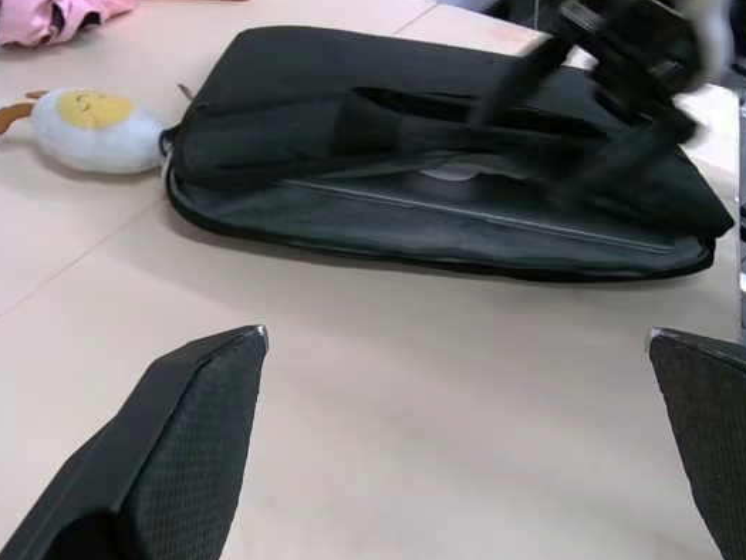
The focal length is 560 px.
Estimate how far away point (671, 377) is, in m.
0.095
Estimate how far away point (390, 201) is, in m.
0.364
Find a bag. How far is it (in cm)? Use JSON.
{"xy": [309, 138], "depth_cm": 36.9}
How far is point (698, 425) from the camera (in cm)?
8.5
